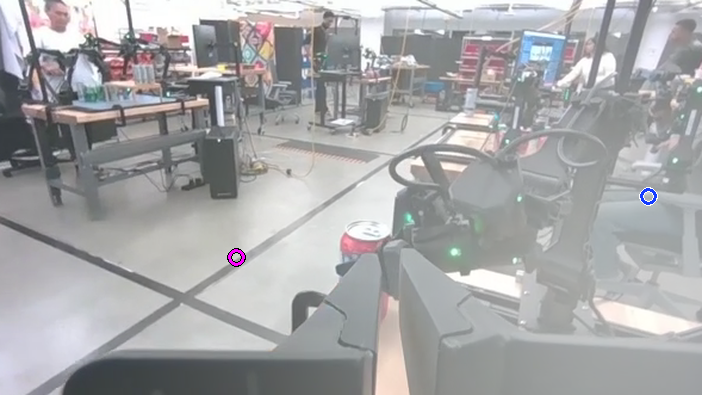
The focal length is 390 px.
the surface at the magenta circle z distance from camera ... 2.61 metres
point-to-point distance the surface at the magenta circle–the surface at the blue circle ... 2.32 metres
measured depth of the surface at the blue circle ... 1.69 metres
